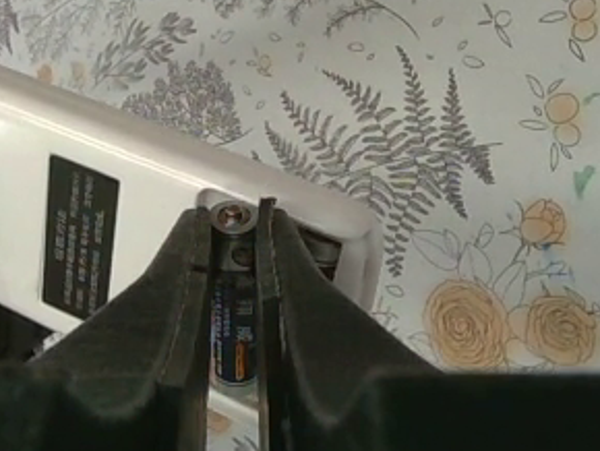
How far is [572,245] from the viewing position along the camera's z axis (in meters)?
0.307

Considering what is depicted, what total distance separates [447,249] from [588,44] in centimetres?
10.0

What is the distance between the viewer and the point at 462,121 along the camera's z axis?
0.330 meters

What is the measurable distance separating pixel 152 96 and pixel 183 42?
0.139ft

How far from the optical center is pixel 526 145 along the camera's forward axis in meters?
0.313

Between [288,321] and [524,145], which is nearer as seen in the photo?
[288,321]

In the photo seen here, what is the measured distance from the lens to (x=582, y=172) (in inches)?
11.80

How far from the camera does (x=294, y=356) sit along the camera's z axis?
0.085 m

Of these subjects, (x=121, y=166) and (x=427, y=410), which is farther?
(x=121, y=166)

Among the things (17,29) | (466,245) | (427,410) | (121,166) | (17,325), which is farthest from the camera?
(17,29)

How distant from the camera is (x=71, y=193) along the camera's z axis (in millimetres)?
164

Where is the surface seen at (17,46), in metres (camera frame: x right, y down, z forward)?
(-0.207, -0.131, 0.573)

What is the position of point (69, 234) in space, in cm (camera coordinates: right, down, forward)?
(-4.8, 0.2, 16.9)

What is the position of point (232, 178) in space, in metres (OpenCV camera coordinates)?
(-0.013, -0.009, 0.152)

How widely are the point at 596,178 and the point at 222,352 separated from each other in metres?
0.200

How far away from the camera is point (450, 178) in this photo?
338mm

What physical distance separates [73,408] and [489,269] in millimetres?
306

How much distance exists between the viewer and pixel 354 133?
0.369m

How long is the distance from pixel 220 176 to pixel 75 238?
38mm

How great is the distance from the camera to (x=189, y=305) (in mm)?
100

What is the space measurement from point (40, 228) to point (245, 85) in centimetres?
25.3

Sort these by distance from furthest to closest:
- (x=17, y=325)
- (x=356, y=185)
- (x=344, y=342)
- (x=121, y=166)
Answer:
(x=356, y=185), (x=17, y=325), (x=121, y=166), (x=344, y=342)

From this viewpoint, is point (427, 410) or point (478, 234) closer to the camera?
point (427, 410)
